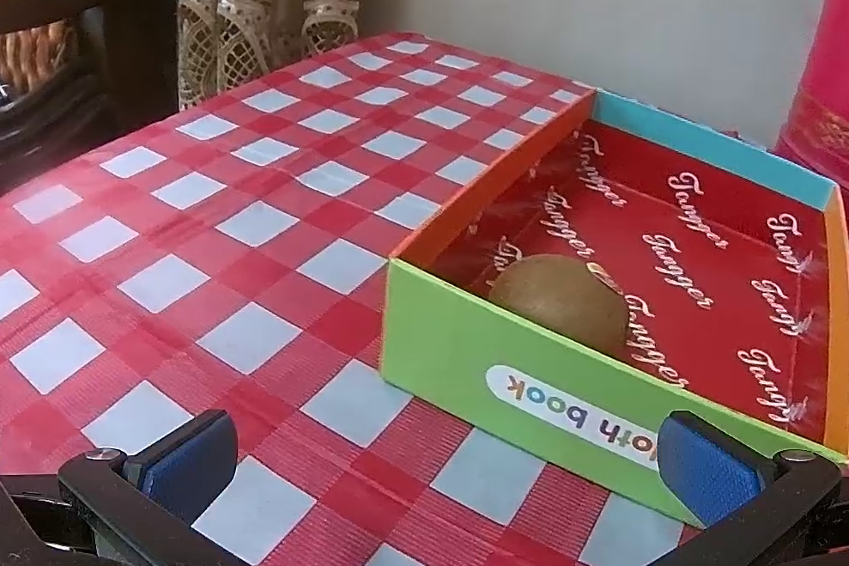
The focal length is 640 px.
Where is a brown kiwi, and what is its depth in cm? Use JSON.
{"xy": [552, 289], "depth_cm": 23.3}
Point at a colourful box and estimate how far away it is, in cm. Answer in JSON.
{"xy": [724, 246], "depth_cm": 35.7}
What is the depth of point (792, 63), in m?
0.492
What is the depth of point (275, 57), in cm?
62.8
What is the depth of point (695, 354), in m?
0.275
